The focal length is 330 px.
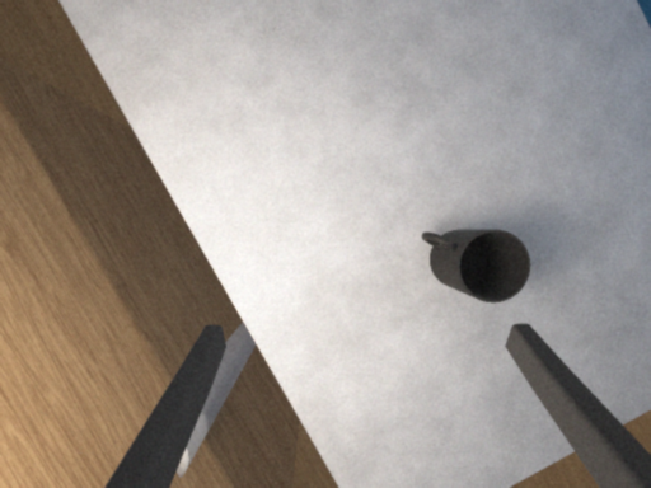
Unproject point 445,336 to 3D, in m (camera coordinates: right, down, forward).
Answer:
(0.184, 0.141, 0.501)

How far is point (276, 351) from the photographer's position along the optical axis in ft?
1.633

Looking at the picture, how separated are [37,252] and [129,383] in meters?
0.225

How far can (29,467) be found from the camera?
31.7cm

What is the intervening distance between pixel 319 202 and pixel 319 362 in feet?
0.798

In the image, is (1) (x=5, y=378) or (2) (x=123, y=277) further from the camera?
(2) (x=123, y=277)

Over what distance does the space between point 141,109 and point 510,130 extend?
546 mm

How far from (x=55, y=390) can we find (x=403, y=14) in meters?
0.669

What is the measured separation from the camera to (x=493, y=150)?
0.491 m

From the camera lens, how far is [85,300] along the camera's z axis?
0.490 metres

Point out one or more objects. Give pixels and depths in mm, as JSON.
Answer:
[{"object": "mug", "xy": [482, 262], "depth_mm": 494}]

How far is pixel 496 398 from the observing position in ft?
1.663

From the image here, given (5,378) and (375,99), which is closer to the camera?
(5,378)

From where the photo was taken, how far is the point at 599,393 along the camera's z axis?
1.672 feet

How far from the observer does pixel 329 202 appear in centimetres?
49.0

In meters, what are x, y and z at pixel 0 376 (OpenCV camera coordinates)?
(-0.331, 0.135, 0.334)

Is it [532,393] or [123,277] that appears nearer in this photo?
[532,393]

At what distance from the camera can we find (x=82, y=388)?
0.411 metres
